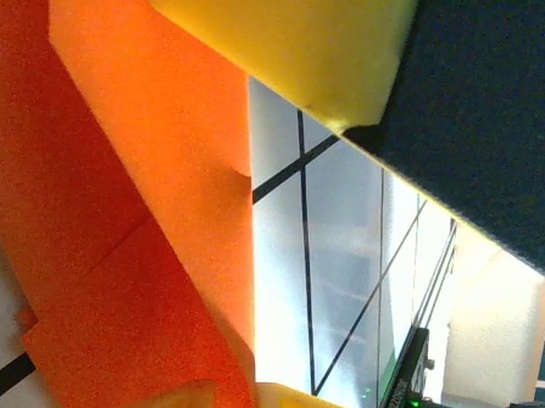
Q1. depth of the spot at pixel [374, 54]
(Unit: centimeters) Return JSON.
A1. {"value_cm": 5}

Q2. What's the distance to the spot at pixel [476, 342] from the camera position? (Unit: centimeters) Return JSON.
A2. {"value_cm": 66}

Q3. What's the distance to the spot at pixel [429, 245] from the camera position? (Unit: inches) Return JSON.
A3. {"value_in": 17}

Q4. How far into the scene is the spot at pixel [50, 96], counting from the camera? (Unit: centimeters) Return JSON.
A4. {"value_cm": 7}

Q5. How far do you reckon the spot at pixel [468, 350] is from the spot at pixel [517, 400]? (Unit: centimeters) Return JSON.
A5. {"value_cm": 9}

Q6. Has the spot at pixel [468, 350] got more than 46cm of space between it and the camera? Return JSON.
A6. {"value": true}

